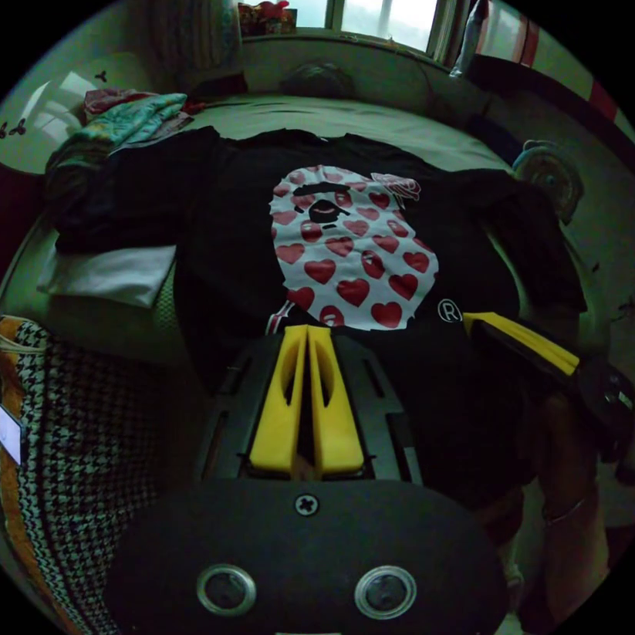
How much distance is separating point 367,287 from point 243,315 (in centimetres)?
14.5

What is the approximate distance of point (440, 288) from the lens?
0.260 metres

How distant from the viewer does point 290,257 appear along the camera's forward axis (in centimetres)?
26.5

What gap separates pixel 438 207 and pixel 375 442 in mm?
420

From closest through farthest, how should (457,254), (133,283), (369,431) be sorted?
(369,431), (133,283), (457,254)

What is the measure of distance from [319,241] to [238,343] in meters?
0.163

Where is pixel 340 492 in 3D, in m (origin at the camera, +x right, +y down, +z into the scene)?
(0.006, 0.045, 0.044)

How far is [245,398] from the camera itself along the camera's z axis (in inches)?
2.98

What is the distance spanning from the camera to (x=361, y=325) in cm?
23.7

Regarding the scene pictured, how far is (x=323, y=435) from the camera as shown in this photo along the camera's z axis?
0.066 meters

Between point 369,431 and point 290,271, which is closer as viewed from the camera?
point 369,431

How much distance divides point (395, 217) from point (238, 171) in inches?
11.04

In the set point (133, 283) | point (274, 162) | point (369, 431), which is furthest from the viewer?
point (274, 162)

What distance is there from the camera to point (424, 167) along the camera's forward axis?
40.7cm

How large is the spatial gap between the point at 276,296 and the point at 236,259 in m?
0.074

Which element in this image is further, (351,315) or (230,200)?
(230,200)

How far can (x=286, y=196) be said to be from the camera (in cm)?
31.3

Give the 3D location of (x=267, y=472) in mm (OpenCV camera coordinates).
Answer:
(-16, 49, 56)

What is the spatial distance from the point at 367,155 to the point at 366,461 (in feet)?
1.770

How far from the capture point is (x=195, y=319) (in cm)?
22.7

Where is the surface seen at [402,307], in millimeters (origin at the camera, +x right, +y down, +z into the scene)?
(101, -13, 248)

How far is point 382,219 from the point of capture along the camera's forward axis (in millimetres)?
310
